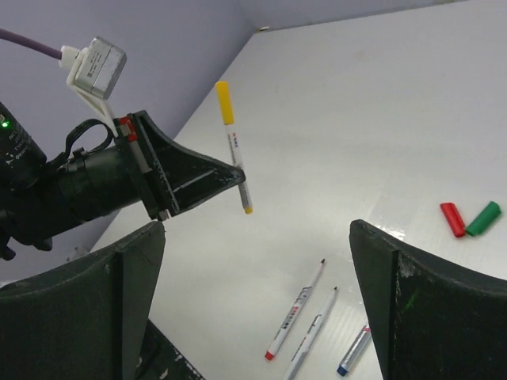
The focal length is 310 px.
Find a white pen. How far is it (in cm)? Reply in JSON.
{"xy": [305, 292], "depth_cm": 37.6}
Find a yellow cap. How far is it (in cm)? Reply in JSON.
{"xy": [223, 86], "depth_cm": 30.0}
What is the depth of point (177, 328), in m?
0.45
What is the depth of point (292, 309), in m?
0.37
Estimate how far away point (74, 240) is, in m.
0.71
